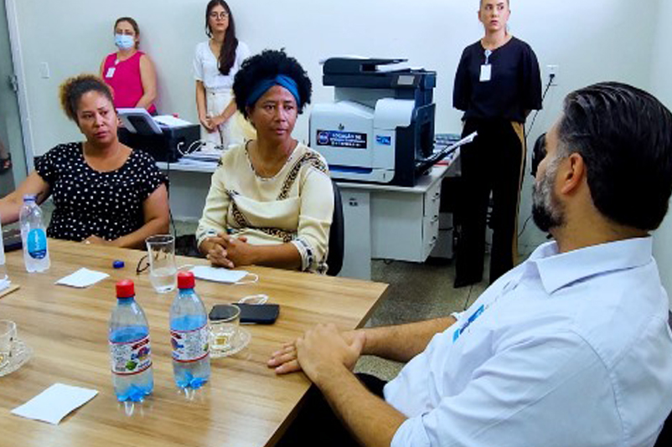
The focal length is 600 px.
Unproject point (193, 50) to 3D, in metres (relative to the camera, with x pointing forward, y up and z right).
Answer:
(4.64, 1.35, -1.11)

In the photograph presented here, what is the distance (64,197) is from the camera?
7.23 ft

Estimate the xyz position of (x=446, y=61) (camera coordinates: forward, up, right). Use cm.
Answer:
(406, 109, 74)

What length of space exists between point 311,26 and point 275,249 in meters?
2.88

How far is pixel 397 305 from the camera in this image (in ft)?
10.6

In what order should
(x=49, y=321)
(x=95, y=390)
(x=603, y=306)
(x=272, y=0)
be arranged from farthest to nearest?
(x=272, y=0) > (x=49, y=321) > (x=95, y=390) > (x=603, y=306)

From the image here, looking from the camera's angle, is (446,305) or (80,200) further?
(446,305)

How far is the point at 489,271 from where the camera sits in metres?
3.67

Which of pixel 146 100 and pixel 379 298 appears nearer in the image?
pixel 379 298

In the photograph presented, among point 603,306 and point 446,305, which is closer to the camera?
point 603,306

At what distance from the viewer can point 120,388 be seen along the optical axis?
1.05 metres

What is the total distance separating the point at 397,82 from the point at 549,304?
210 cm

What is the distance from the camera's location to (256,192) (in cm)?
204

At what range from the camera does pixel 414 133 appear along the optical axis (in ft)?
9.28

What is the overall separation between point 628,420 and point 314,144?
2.31 meters

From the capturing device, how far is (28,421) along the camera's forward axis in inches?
39.1

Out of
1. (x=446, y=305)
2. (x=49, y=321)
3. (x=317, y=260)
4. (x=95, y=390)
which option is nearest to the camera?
(x=95, y=390)

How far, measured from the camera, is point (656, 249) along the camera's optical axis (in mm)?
2953

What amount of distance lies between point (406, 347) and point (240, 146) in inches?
41.8

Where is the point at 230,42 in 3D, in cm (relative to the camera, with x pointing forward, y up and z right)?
(434, 132, -77)

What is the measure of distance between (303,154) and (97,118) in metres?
0.79

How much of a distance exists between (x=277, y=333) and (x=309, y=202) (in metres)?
0.70

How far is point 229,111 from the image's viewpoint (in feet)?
14.7
